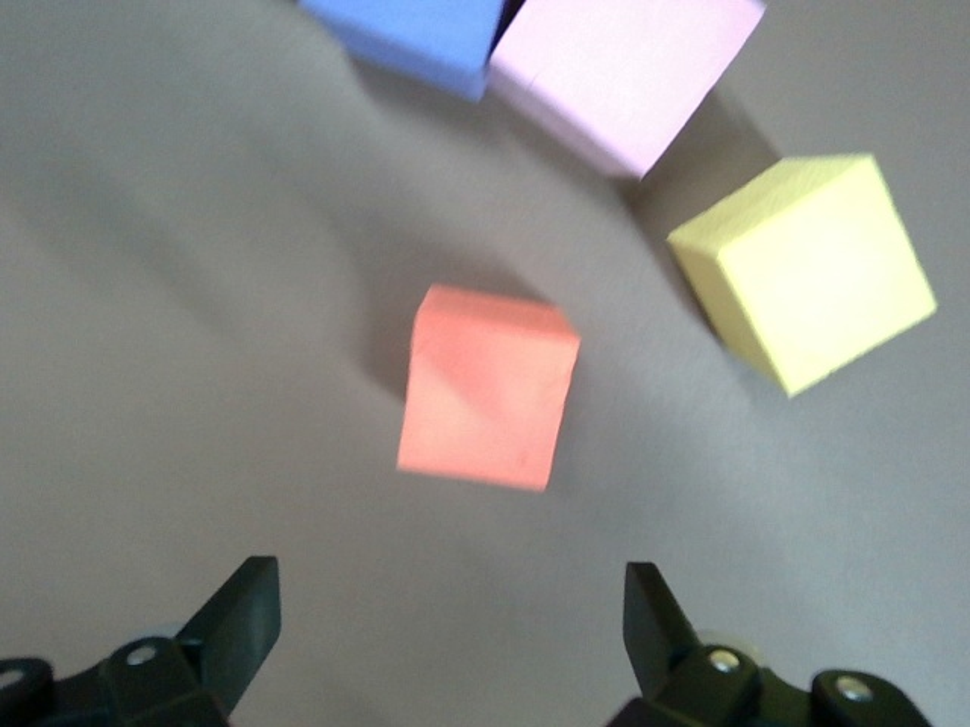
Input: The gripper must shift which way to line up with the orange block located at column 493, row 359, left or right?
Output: right
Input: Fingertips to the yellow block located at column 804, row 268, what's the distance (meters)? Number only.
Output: 0.162
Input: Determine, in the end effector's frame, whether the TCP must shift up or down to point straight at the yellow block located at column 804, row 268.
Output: up
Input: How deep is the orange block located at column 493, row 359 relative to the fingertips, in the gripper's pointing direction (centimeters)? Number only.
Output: 5.7
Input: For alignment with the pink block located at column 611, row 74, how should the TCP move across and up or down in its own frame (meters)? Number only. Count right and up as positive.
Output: [0.049, 0.154]
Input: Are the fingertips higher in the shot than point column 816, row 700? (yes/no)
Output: Yes
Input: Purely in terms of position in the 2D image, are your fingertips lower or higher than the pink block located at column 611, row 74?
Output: Lower
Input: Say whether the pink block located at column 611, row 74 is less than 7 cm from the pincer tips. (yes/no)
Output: No
